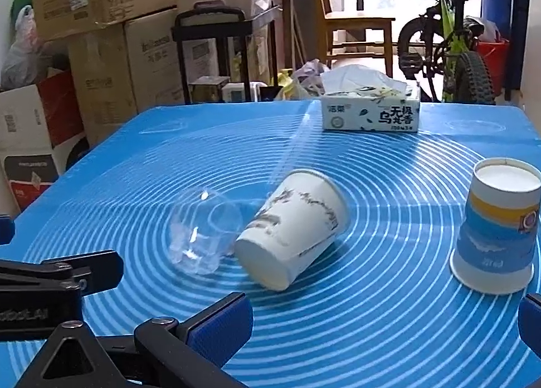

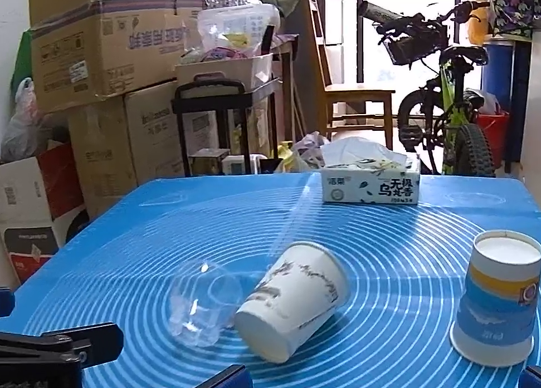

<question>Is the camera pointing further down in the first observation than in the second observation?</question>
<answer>yes</answer>
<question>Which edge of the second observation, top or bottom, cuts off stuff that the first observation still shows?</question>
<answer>bottom</answer>
